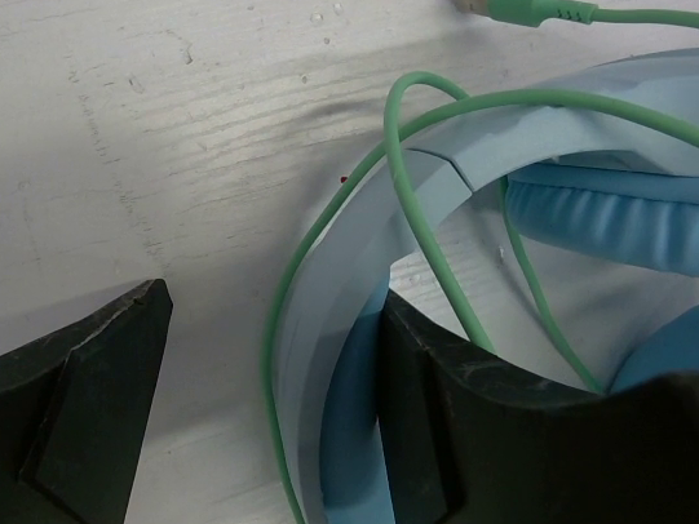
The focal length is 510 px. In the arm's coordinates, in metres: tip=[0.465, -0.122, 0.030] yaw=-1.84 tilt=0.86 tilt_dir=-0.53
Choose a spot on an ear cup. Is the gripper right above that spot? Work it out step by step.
Ear cup: at (614, 227)
Going straight down, the gripper lands at: (262, 295)
Gap right in the picture ≈ 0.078 m
Gap up in the picture ≈ 0.021 m
Picture right, in the arm's axes = (cos(yaw), sin(yaw)) = (cos(-1.84), sin(-1.84)) = (-0.266, -0.964)
Picture up, in the arm's axes = (-sin(yaw), cos(yaw)) = (0.964, -0.266)
Move = gap right * picture right + gap up * picture up = 0.078 * (-0.266, -0.964) + 0.021 * (0.964, -0.266) = (-0.001, -0.081) m
Target = tip + move = (0.465, -0.122) + (-0.001, -0.081) = (0.464, -0.203) m
Distance to move = sqrt((-0.001)^2 + (-0.081)^2) = 0.081 m
Lined up (within 0.02 m)? 0.081 >= 0.02, so no
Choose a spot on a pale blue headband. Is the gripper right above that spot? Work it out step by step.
Pale blue headband: at (357, 260)
Going straight down, the gripper lands at: (262, 295)
Gap right in the picture ≈ 0.011 m
Gap up in the picture ≈ 0.014 m
Picture right, in the arm's axes = (cos(yaw), sin(yaw)) = (cos(-1.84), sin(-1.84)) = (-0.266, -0.964)
Picture up, in the arm's axes = (-sin(yaw), cos(yaw)) = (0.964, -0.266)
Move = gap right * picture right + gap up * picture up = 0.011 * (-0.266, -0.964) + 0.014 * (0.964, -0.266) = (0.011, -0.014) m
Target = tip + move = (0.465, -0.122) + (0.011, -0.014) = (0.476, -0.136) m
Distance to move = sqrt(0.011^2 + (-0.014)^2) = 0.018 m
Lined up (within 0.02 m)? 0.018 < 0.02, so yes
